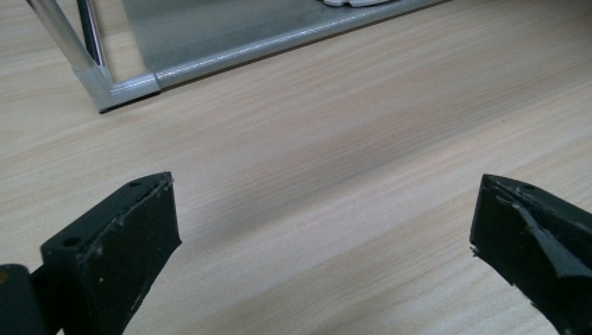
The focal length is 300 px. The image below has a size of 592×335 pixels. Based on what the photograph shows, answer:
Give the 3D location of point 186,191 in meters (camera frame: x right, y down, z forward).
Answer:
(-0.054, 0.012, 0.149)

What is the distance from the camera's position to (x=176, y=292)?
125mm

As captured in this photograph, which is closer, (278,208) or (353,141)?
(278,208)

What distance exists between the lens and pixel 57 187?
0.488 ft

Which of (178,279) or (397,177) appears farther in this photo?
(397,177)

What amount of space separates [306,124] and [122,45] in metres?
0.140

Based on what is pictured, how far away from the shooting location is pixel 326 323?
0.393 feet

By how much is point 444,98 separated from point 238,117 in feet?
0.408

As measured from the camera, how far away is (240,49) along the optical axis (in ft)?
0.628

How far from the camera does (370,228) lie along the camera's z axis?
0.140m

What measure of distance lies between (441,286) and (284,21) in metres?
0.187

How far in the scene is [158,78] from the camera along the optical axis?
0.579ft

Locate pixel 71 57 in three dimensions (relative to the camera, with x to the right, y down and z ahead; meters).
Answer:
(-0.109, -0.053, 0.146)

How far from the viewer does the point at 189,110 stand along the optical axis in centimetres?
17.5

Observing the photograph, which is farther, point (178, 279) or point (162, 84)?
point (162, 84)

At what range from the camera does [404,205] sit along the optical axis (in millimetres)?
146

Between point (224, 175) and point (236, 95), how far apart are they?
5.4 cm
